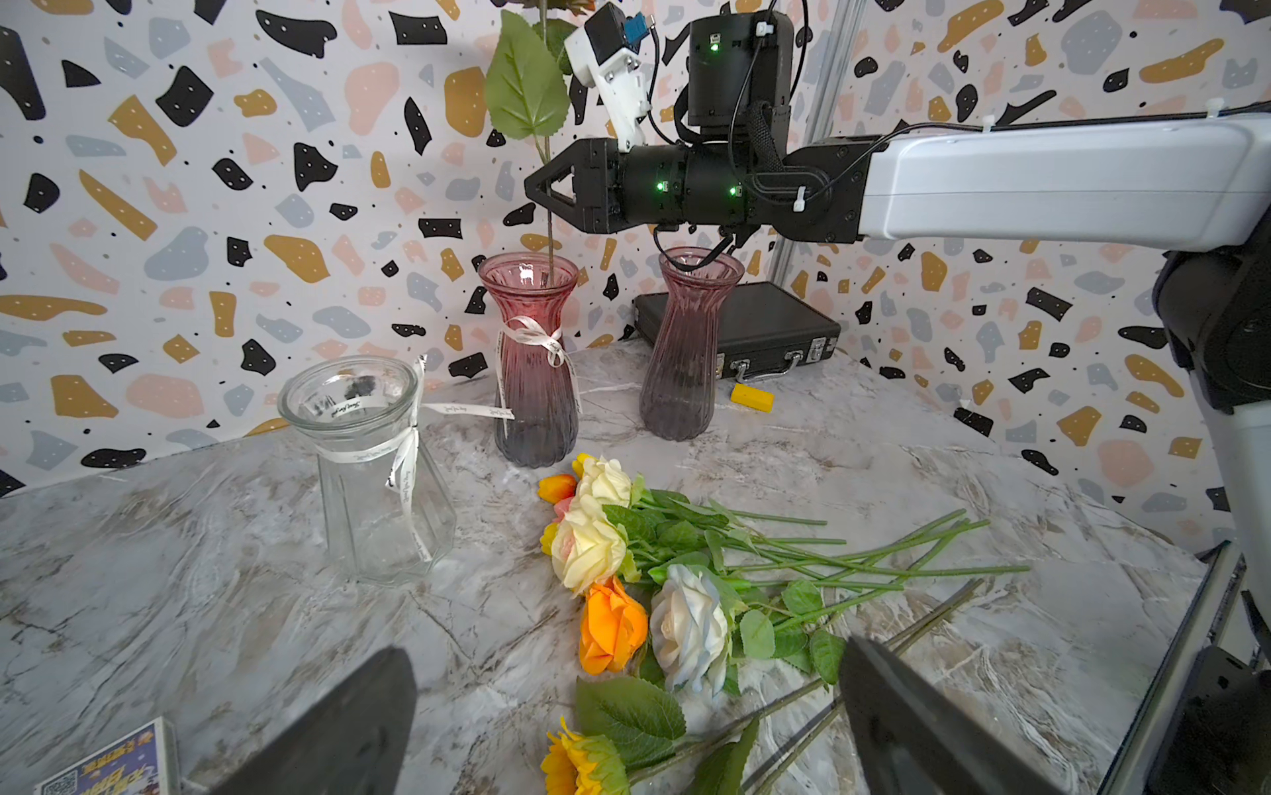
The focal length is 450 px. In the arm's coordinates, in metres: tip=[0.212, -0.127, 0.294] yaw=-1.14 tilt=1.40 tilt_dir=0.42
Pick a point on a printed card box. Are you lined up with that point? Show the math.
Printed card box: pixel (103, 764)
Spot straight below the gripper: below the image
Offset right in the image ≈ -0.326 m
Offset up in the image ≈ 0.062 m
Image right, in the arm's axes = (cos(yaw), sin(yaw)) = (cos(-1.14), sin(-1.14)) = (0.418, -0.909)
Image up, in the arm's axes = (-sin(yaw), cos(yaw)) = (0.909, 0.418)
Move = offset right · image right + offset up · image up = -0.326 · (0.418, -0.909) + 0.062 · (0.909, 0.418) = (-0.080, 0.322) m
Goal = tip + move = (0.212, -0.127) + (-0.080, 0.322) = (0.132, 0.195) m
Distance to move = √((-0.080)² + 0.322²) = 0.332 m
Lined up (within 0.02 m)? 0.332 ≥ 0.02, so no
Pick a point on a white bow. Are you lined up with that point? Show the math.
White bow: pixel (535, 336)
Spot straight below the gripper: below the image
Offset right in the image ≈ -0.082 m
Offset up in the image ≈ 0.347 m
Image right, in the arm's axes = (cos(yaw), sin(yaw)) = (cos(-1.14), sin(-1.14)) = (0.418, -0.909)
Image up, in the arm's axes = (-sin(yaw), cos(yaw)) = (0.909, 0.418)
Move = offset right · image right + offset up · image up = -0.082 · (0.418, -0.909) + 0.347 · (0.909, 0.418) = (0.281, 0.220) m
Goal = tip + move = (0.212, -0.127) + (0.281, 0.220) = (0.493, 0.093) m
Distance to move = √(0.281² + 0.220²) = 0.357 m
Lined up (within 0.02 m)? 0.357 ≥ 0.02, so no
